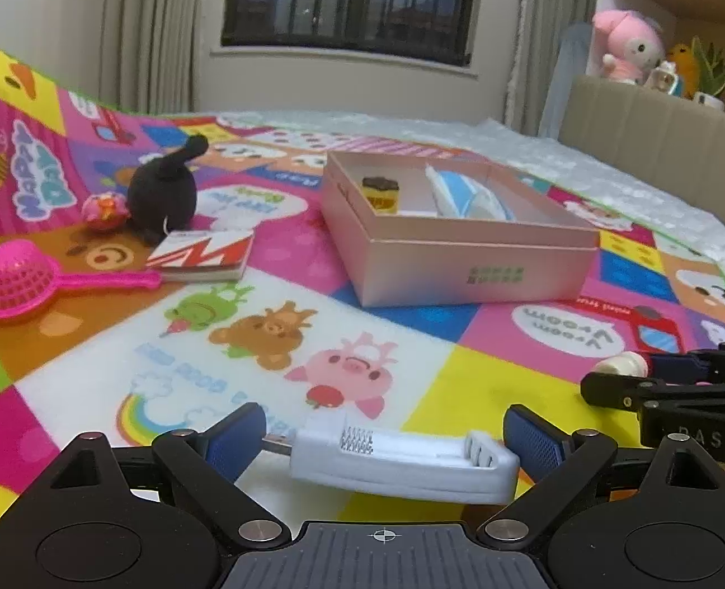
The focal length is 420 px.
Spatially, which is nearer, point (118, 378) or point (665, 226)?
point (118, 378)

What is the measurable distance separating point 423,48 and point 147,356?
2385 millimetres

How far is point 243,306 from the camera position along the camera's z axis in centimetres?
27.5

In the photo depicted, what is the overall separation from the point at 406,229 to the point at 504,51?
241.4 centimetres

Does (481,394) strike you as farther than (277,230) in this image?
No

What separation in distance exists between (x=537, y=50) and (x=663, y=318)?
2270 millimetres

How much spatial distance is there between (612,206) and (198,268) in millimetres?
722

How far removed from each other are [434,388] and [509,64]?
2509mm

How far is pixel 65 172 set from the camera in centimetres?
41.1

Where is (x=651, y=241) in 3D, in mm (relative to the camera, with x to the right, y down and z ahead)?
(432, -84, 519)

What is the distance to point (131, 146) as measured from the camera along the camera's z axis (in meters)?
0.58

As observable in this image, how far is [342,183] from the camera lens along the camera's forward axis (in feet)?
1.14

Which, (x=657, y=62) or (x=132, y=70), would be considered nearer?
(x=657, y=62)

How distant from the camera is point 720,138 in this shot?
0.84m

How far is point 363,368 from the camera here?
23.0 centimetres

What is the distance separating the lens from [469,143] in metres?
1.03

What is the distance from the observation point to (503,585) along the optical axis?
0.151ft

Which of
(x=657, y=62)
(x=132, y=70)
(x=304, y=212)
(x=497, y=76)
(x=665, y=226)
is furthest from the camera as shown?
(x=497, y=76)

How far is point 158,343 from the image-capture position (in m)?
0.23

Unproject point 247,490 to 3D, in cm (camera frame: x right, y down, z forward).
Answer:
(-4.8, 7.9, 15.3)

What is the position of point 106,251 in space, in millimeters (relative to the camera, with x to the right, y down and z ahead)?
(-231, -40, 326)

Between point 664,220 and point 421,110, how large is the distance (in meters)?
1.75

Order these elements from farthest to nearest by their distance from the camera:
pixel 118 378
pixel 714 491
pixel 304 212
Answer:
pixel 304 212 → pixel 118 378 → pixel 714 491
